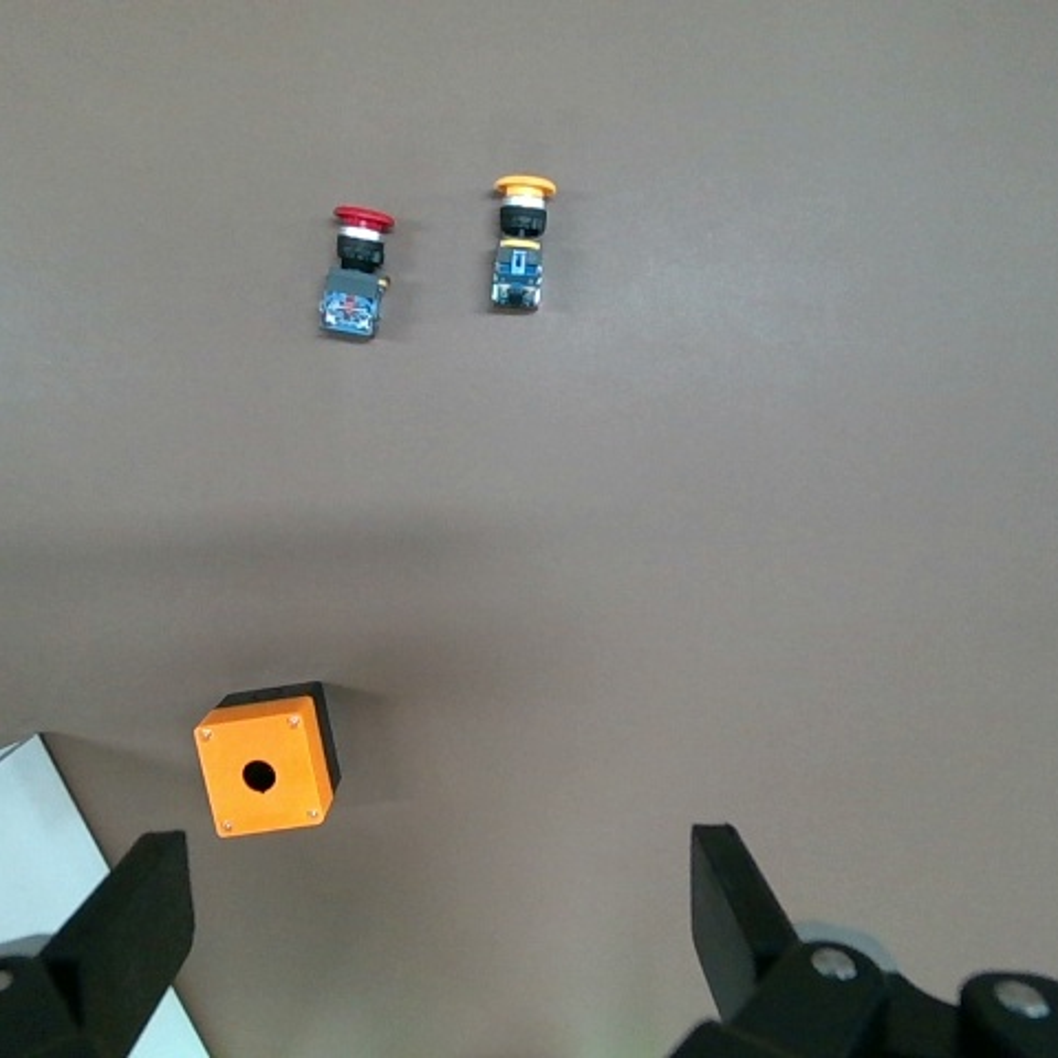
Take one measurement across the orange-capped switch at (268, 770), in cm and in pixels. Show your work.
True size ≈ 9.5 cm
Edge pixels: (257, 690), (277, 829)
Size in pixels = √((277 − 257)² + (829 − 690)²) = 140 px
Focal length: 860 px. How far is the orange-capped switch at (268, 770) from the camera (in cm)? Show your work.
Depth = focal length × true size ÷ size in pixels = 860 × 9.5 ÷ 140 = 58.4 cm
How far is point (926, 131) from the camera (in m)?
0.54
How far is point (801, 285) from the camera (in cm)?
55.5
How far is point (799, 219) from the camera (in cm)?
54.8
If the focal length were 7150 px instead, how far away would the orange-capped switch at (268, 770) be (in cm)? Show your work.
Depth = focal length × true size ÷ size in pixels = 7150 × 9.5 ÷ 140 = 485.2 cm
